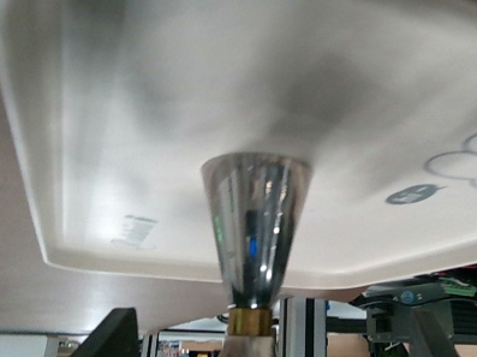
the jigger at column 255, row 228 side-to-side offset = Left by 0.6 cm.
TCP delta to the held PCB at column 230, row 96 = No held PCB visible.
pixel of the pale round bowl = Not visible.
